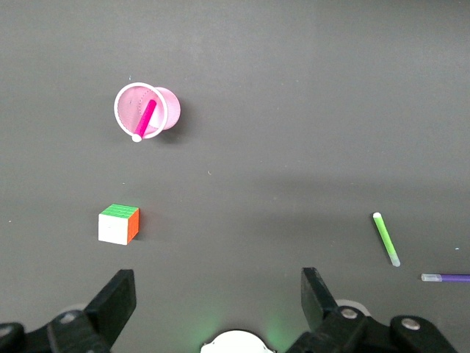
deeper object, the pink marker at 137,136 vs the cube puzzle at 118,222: the cube puzzle
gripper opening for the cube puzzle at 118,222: 7.9 cm
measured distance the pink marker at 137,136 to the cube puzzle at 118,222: 20.3 cm
